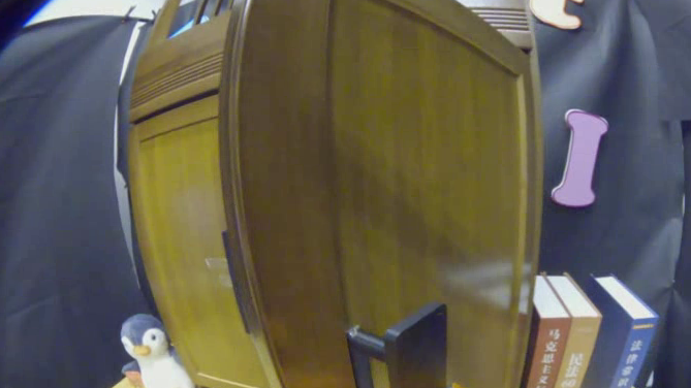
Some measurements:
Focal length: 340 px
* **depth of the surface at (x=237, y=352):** 0.43 m.
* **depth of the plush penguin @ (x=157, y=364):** 0.50 m.
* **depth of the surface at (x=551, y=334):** 0.30 m.
